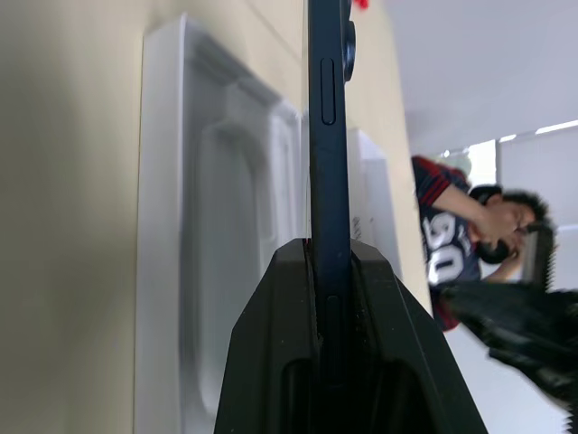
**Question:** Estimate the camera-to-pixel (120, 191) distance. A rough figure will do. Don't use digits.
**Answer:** one hundred twenty-one millimetres

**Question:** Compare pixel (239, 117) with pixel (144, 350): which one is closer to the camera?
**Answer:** pixel (144, 350)

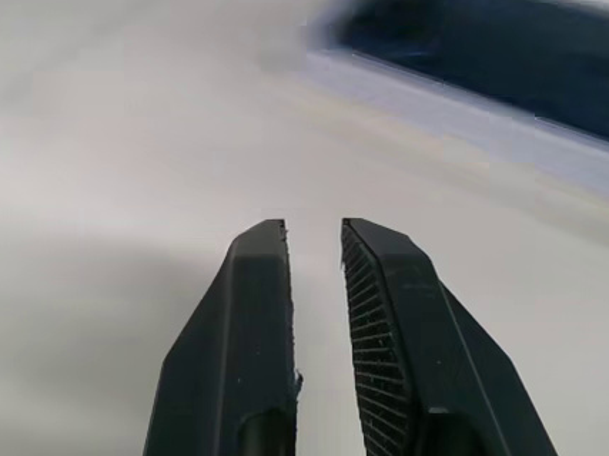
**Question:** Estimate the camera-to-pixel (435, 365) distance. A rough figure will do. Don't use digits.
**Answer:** sixty-five millimetres

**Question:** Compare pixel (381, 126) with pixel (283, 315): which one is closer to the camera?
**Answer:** pixel (283, 315)

